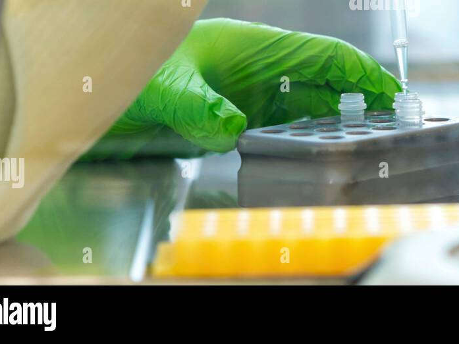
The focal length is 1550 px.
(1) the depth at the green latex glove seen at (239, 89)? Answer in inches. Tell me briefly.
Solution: 28.6 inches, roughly.
